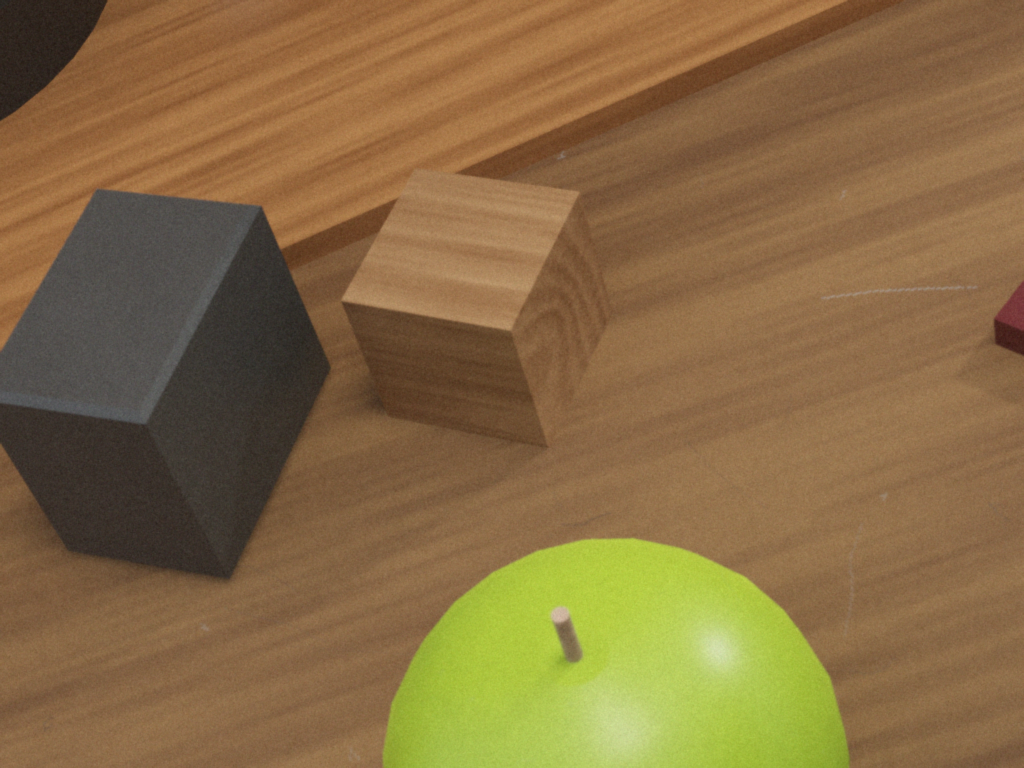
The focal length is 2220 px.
- Report the depth value at the cube at (480, 305).
- I'd estimate 15.3 in.
- How far away does the block at (160, 380) sit from the point where this was shot?
- Looks like 14.7 in.
- Give the 3D distance separating the block at (160, 380) and the cube at (480, 305).
- I get 2.3 in.
- I want to know how far point (849, 221) is from the camera.
- The depth is 16.9 in.
- What's the depth to point (134, 708)?
- 15.4 in or so.
- is point (251, 567) nearer to camera compared to point (443, 25)
Write 1 for yes and 0 for no.
- 1
